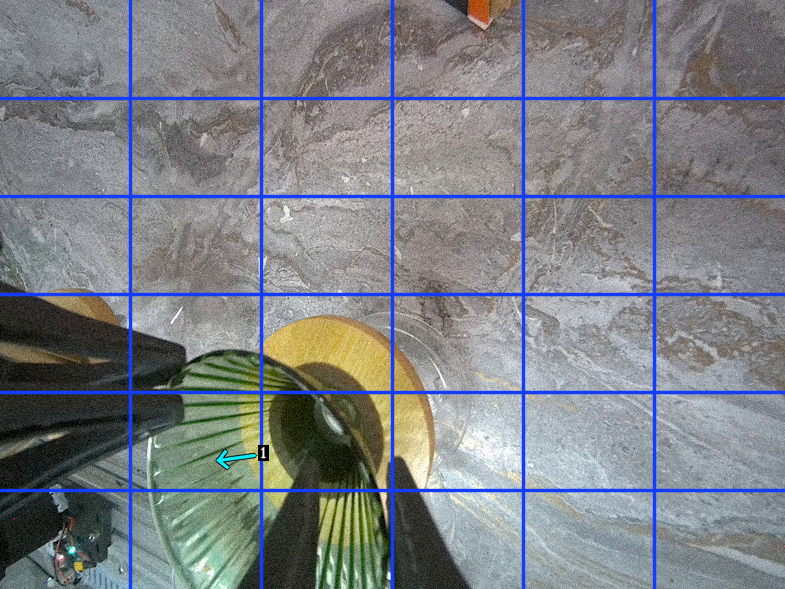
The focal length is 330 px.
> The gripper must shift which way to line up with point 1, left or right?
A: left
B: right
A
